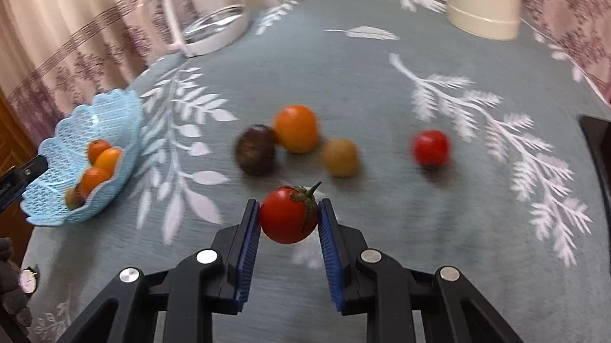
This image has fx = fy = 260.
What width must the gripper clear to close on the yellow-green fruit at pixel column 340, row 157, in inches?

My estimate is 1.1in.

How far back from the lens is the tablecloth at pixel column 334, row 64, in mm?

Around 295mm.

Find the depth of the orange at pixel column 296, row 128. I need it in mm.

202mm, roughly.

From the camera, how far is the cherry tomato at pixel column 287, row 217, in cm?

I'd say 10.8cm.

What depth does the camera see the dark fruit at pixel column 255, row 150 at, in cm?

Roughly 19.9cm from the viewpoint.

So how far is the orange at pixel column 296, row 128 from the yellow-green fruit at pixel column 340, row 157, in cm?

approx 4.3cm

